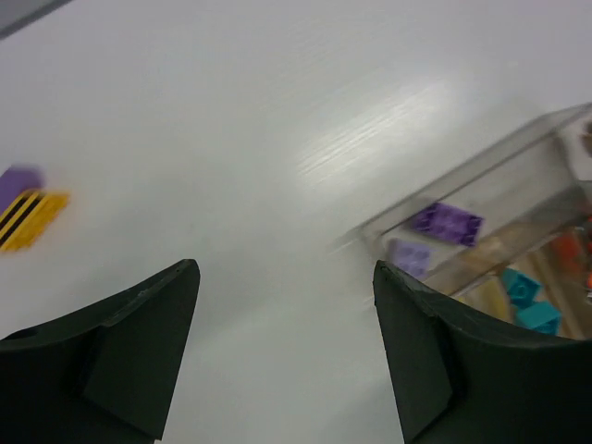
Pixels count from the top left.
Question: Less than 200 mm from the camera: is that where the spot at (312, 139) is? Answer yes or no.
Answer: no

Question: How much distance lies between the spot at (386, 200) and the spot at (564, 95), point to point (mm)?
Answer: 204

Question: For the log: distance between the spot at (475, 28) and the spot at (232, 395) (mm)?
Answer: 423

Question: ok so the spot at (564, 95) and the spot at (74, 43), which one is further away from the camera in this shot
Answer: spot at (564, 95)

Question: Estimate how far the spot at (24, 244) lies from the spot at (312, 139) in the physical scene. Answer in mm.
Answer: 268

